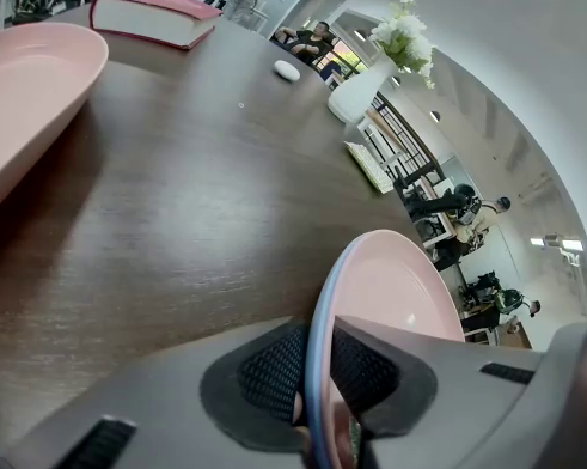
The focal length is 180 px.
How far off is the spot at (391, 164) from whoever took this picture? Tell me briefly.
Answer:
That's 2.10 meters.
At what distance from the camera does the white vase seen at (356, 95) appear? Tell me briefly.
Answer:
0.36 meters, roughly.
distance from the white vase seen at (356, 95) to the spot at (157, 286)? Tell me briefly.
Answer:
I get 0.52 meters.
